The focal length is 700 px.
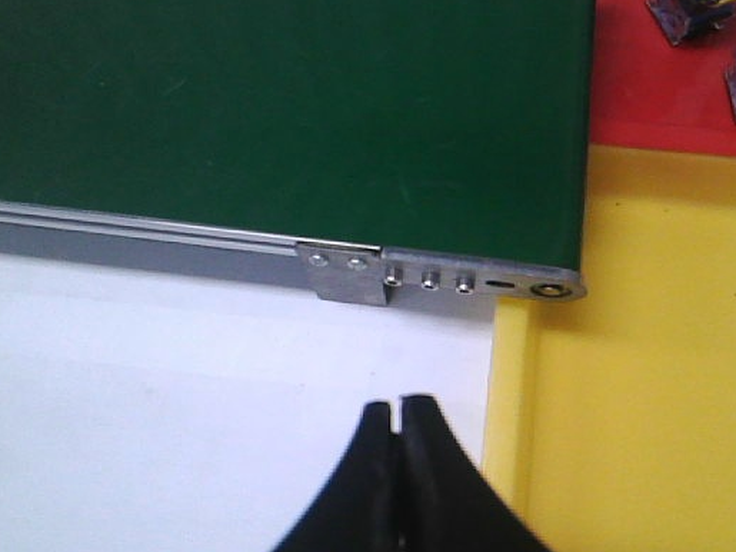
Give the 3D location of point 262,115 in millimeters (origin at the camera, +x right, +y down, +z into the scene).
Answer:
(-44, -67, 293)

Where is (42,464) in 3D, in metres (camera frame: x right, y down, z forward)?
(-0.145, 0.084, 0.324)

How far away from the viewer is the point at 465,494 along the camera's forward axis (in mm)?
83

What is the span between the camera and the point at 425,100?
29.0cm

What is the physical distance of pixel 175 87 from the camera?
30.0 centimetres

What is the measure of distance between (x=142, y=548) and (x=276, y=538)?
0.06 metres

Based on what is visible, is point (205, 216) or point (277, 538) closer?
point (205, 216)

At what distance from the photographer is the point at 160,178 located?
28.7 cm

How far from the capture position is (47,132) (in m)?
0.30

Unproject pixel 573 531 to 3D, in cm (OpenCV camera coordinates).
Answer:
(8.6, 10.7, 29.6)

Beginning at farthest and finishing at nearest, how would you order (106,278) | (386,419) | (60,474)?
(106,278)
(60,474)
(386,419)

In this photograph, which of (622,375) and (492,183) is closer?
(492,183)

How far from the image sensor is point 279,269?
1.110ft

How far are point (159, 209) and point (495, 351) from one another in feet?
0.49

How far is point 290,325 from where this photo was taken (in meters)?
0.34

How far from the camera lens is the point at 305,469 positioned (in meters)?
0.31

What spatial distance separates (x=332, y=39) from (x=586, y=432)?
0.668ft

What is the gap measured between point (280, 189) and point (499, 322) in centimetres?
10.7

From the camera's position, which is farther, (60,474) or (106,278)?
(106,278)

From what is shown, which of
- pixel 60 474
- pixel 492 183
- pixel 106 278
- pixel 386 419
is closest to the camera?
pixel 386 419

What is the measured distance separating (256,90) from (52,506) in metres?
0.20

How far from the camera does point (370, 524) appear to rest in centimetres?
7.8

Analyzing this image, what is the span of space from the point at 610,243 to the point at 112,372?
0.799 feet
